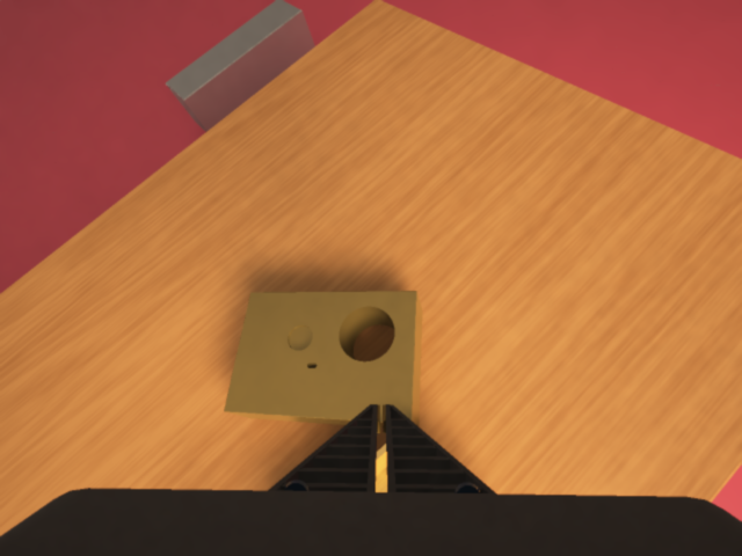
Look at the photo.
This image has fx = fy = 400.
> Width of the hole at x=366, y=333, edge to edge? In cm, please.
5.0
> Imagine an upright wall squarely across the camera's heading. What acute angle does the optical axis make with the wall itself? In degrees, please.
28
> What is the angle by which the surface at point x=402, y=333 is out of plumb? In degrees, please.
90
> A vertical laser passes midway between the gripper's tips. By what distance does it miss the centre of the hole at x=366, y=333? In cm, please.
9.7
